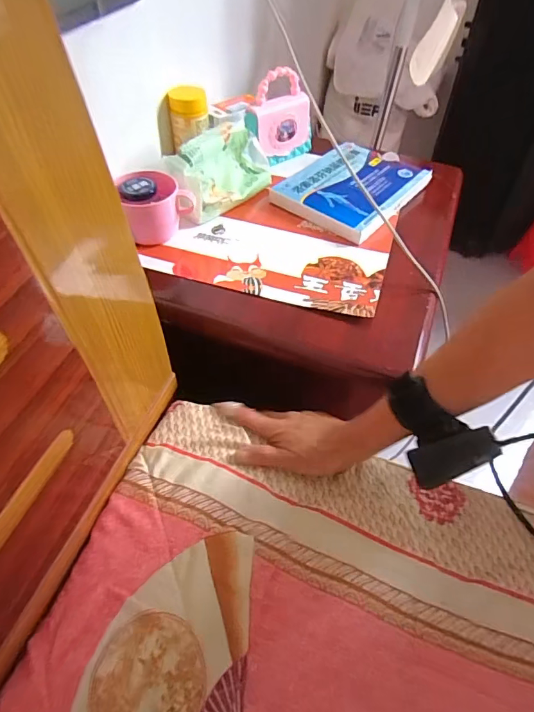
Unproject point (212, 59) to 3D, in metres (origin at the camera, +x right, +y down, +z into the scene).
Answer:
(-0.115, -0.620, 0.923)

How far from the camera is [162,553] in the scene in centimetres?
37.6

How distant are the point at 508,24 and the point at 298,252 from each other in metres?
1.138

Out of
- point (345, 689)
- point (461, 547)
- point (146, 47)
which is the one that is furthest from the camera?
point (146, 47)

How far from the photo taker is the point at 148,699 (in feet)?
1.018

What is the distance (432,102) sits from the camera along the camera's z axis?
124.1cm

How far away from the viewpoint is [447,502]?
41.2cm

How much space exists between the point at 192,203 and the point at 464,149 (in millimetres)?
1206

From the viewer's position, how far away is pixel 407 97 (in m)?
1.204

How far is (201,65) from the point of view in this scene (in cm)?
92.7

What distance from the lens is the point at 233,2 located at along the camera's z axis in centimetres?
81.2

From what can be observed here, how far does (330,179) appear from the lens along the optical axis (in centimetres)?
63.2

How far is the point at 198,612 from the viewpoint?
346mm

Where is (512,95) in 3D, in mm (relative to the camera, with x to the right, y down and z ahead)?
(719, -764, 1294)

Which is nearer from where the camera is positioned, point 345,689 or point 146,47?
point 345,689

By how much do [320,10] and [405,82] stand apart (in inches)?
16.65

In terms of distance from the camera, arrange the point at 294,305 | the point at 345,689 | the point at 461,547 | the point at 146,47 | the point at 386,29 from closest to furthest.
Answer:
the point at 345,689 < the point at 461,547 < the point at 294,305 < the point at 146,47 < the point at 386,29

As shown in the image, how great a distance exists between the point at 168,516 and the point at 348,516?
160 mm

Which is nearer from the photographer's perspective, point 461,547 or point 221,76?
point 461,547

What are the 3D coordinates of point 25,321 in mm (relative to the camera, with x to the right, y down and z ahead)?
(-150, -21, 274)

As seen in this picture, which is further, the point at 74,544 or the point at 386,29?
the point at 386,29

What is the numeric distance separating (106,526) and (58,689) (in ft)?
0.383

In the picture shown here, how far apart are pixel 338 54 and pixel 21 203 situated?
1263mm
